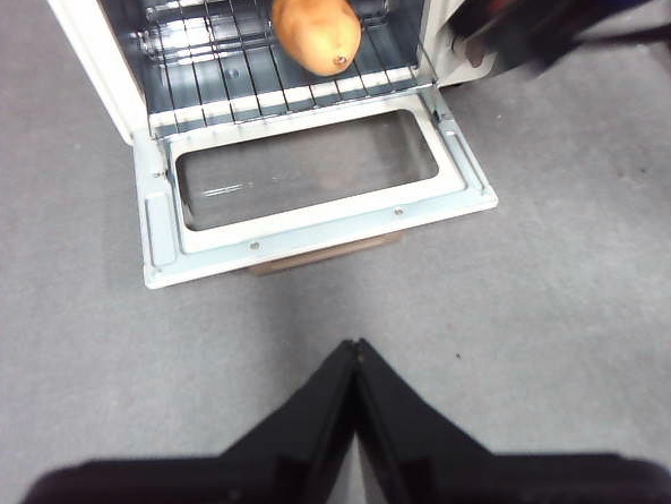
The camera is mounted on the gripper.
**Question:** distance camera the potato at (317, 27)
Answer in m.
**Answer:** About 0.409 m.

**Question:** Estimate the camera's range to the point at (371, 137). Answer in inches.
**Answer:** Close to 20.5 in.

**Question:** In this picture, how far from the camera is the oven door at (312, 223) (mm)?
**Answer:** About 419 mm from the camera.

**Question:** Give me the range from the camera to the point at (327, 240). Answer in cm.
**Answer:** That's 41.0 cm.

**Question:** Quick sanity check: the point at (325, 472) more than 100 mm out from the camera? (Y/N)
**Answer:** N

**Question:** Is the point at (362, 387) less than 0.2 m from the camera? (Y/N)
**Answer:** Y

